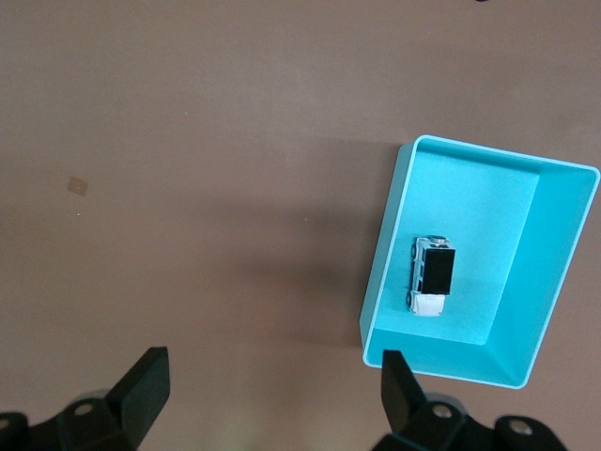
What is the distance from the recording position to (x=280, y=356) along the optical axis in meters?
0.611

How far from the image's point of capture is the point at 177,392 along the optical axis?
62.6 centimetres

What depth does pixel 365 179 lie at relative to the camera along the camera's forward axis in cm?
55.1

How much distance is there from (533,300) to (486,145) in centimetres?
23.7

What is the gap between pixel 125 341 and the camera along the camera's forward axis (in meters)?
0.606

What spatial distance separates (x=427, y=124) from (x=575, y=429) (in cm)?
60.3

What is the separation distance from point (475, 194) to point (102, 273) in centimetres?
60.1

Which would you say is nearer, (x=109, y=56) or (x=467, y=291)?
(x=109, y=56)

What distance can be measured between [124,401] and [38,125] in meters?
0.575

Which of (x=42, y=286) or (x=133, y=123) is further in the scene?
(x=42, y=286)

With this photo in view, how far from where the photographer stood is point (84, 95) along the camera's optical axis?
52.5 cm

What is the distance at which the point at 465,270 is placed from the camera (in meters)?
0.580

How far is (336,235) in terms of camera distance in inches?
22.41

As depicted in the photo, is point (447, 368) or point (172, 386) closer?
point (447, 368)

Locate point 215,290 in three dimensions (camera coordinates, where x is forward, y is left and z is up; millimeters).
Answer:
(587, 141, -103)

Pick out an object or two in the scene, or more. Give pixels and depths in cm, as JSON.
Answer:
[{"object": "jeep", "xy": [432, 274], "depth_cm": 53.1}, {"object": "bin", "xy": [380, 272], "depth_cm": 50.5}]

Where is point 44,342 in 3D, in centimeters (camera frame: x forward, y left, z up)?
(60.6, 43.5, -19.4)

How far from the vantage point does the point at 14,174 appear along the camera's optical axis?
548 millimetres
